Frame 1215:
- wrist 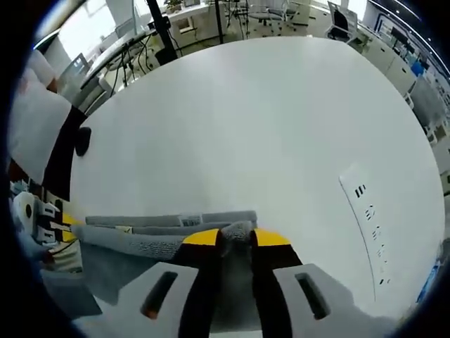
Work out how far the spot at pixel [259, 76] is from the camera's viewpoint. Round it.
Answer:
0.26 m.
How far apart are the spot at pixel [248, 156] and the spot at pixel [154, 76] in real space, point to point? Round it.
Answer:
0.34 m.
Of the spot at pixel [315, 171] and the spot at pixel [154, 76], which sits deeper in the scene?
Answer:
The spot at pixel [154, 76].
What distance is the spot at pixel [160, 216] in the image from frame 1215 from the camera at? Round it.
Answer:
0.18 m.
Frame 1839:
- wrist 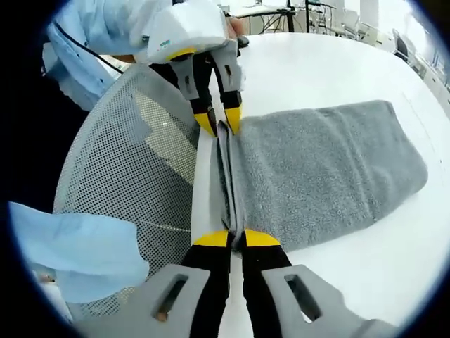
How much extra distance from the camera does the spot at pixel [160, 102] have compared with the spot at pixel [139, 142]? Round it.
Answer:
0.03 m.
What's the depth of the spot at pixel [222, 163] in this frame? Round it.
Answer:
0.19 m.
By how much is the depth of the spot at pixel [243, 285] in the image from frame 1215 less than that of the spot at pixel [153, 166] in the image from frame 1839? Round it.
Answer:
0.07 m.
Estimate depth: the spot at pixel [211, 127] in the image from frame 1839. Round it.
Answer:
0.21 m.
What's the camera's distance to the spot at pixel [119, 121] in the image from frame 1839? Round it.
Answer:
0.16 m.
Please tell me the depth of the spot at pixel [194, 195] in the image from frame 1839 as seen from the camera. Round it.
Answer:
0.20 m.
